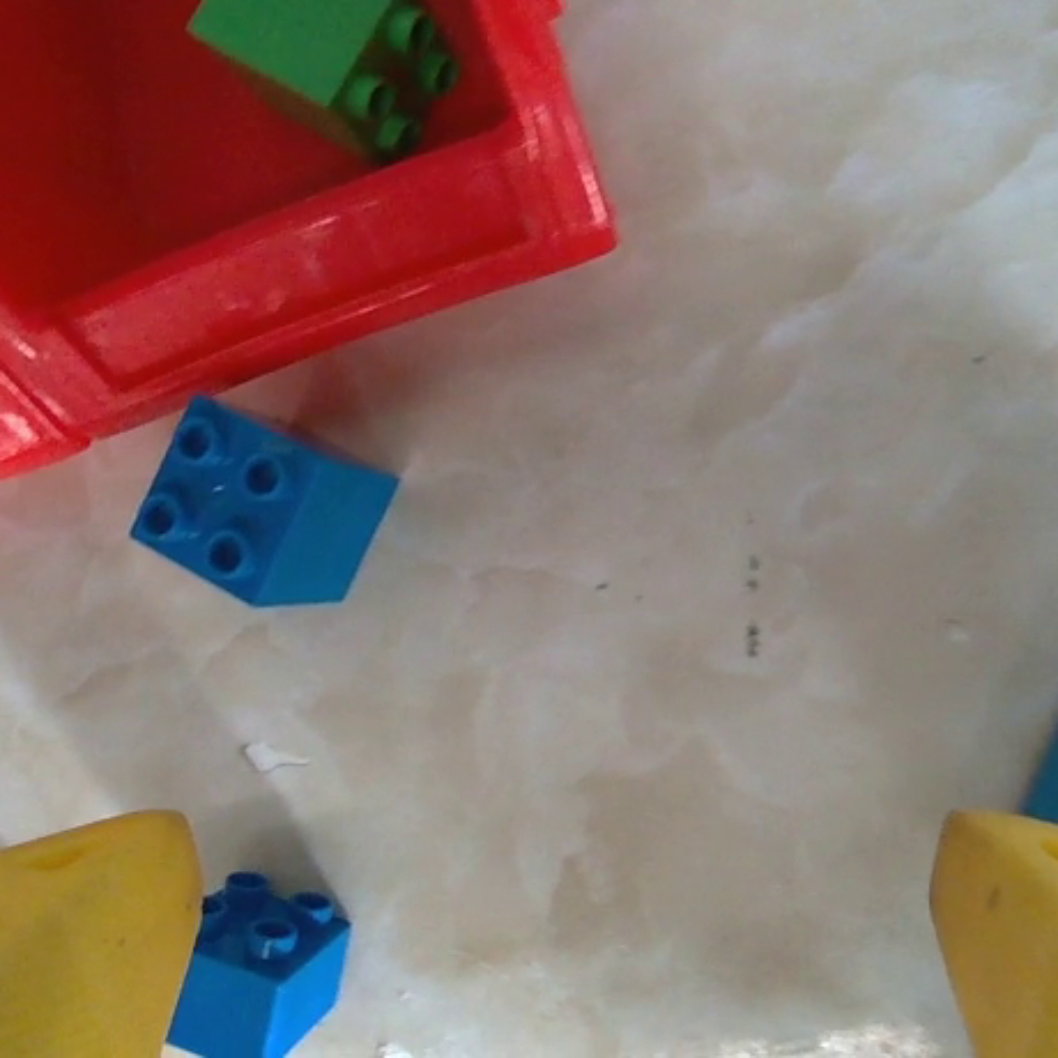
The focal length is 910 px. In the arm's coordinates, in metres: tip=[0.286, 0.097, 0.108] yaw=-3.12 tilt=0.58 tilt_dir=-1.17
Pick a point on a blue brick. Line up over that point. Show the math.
Blue brick: pixel (263, 983)
Where the gripper would land: (676, 724)
Offset right in the picture ≈ -0.076 m
Offset up in the picture ≈ -0.046 m
Picture right, in the arm's axes = (cos(yaw), sin(yaw)) = (cos(-3.12), sin(-3.12)) = (-1.000, -0.022)
Picture up, in the arm's axes = (-sin(yaw), cos(yaw)) = (0.022, -1.000)
Move = offset right × picture right + offset up × picture up = -0.076 × (-1.000, -0.022) + (-0.046) × (0.022, -1.000) = (0.075, 0.048) m
Target = tip + move = (0.286, 0.097) + (0.075, 0.048) = (0.361, 0.145) m
Distance to move = √(0.075² + 0.048²) = 0.089 m
Lined up before the move (within 0.02 m)? 0.089 ≥ 0.02, so no
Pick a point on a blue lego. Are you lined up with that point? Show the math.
Blue lego: pixel (267, 516)
Where the gripper would land: (676, 724)
Offset right in the picture ≈ -0.071 m
Offset up in the picture ≈ 0.043 m
Picture right, in the arm's axes = (cos(yaw), sin(yaw)) = (cos(-3.12), sin(-3.12)) = (-1.000, -0.022)
Picture up, in the arm's axes = (-sin(yaw), cos(yaw)) = (0.022, -1.000)
Move = offset right × picture right + offset up × picture up = -0.071 × (-1.000, -0.022) + 0.043 × (0.022, -1.000) = (0.072, -0.041) m
Target = tip + move = (0.286, 0.097) + (0.072, -0.041) = (0.358, 0.056) m
Distance to move = √(0.072² + (-0.041)²) = 0.083 m
Lined up (within 0.02 m)? 0.083 ≥ 0.02, so no
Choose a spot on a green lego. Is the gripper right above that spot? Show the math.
Green lego: pixel (334, 28)
Where the gripper would land: (676, 724)
Offset right in the picture ≈ -0.061 m
Offset up in the picture ≈ 0.139 m
Picture right, in the arm's axes = (cos(yaw), sin(yaw)) = (cos(-3.12), sin(-3.12)) = (-1.000, -0.022)
Picture up, in the arm's axes = (-sin(yaw), cos(yaw)) = (0.022, -1.000)
Move = offset right × picture right + offset up × picture up = -0.061 × (-1.000, -0.022) + 0.139 × (0.022, -1.000) = (0.064, -0.138) m
Target = tip + move = (0.286, 0.097) + (0.064, -0.138) = (0.350, -0.041) m
Distance to move = √(0.064² + (-0.138)²) = 0.152 m
Lined up (within 0.02 m)? 0.152 ≥ 0.02, so no
